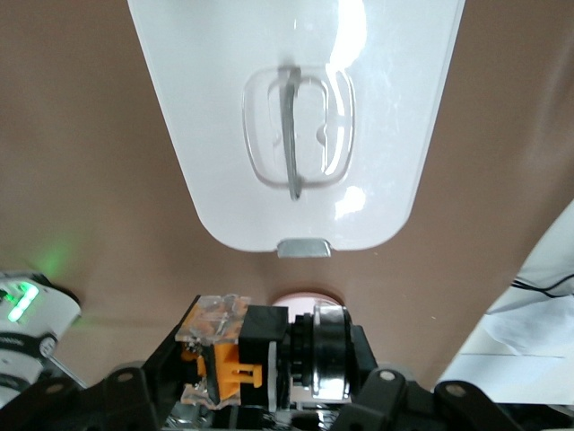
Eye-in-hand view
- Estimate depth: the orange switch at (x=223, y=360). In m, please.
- 0.124 meters.
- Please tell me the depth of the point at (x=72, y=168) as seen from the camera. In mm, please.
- 535 millimeters.
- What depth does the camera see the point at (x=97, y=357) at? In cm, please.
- 102.9 centimeters.
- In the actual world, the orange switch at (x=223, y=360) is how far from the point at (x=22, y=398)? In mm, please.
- 59 millimeters.
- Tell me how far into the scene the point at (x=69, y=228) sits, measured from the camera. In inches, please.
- 24.9 inches.
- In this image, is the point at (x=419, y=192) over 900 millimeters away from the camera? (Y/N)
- N.
